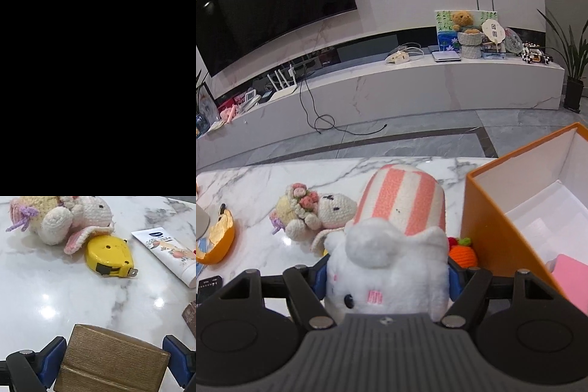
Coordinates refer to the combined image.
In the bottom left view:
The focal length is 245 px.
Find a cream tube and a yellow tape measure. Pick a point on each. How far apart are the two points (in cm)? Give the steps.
Cream tube: pixel (174, 254), depth ≈ 28.9 cm
Yellow tape measure: pixel (109, 257), depth ≈ 26.1 cm
Gap in the image plane ≈ 7.9 cm
Depth gap = 28.9 - 26.1 = 2.8 cm
Distance = √(gap in the image plane² + depth gap²) = √(7.9² + 2.8²) = 8.4 cm
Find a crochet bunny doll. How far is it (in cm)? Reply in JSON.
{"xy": [64, 214], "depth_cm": 23.1}
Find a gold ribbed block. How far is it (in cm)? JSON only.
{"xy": [112, 371], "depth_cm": 12.1}
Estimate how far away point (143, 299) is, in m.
0.259
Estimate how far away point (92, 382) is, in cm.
12.0
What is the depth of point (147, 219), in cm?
37.0
